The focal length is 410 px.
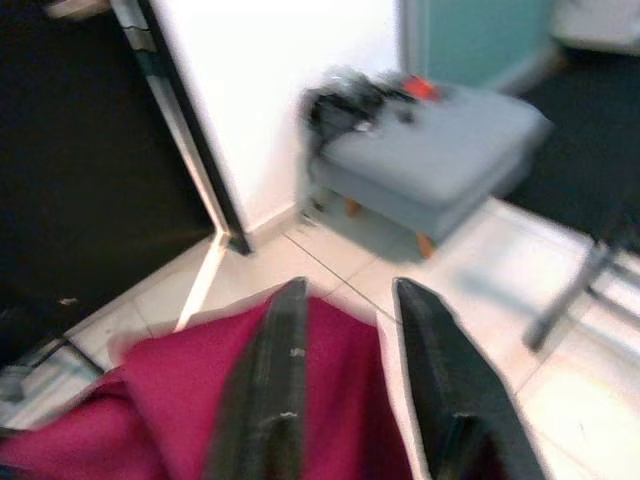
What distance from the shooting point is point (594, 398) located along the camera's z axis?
2.934ft

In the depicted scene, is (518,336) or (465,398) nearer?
(465,398)

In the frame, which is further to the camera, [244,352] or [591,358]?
[591,358]

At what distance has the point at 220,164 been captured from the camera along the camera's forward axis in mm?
1186

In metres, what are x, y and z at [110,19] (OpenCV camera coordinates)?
(-0.519, -0.533, 0.999)

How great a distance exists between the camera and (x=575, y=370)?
0.937 m

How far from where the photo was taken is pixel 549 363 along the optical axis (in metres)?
0.956

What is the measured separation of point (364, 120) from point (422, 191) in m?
0.316

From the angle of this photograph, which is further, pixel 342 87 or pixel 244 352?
pixel 342 87

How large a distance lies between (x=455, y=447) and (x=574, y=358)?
1.095m

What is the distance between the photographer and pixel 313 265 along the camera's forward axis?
1.290 metres

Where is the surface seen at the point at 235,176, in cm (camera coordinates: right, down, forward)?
(-25.6, -17.6, 123.0)

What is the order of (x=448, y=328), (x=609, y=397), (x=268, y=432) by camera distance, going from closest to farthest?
1. (x=268, y=432)
2. (x=448, y=328)
3. (x=609, y=397)

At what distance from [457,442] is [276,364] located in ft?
0.111

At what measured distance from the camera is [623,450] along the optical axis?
0.828m

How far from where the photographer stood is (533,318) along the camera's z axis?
3.407ft

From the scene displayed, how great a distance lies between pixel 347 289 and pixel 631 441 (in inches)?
28.38

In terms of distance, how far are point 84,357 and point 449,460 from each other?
1.234m

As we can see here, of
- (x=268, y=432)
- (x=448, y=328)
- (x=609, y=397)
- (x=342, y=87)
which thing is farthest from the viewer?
(x=342, y=87)

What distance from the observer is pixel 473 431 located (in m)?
0.065

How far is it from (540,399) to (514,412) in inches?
40.26

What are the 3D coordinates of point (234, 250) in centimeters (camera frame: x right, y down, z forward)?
(-29.6, 5.7, 140.3)

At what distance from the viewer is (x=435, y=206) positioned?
0.985 m
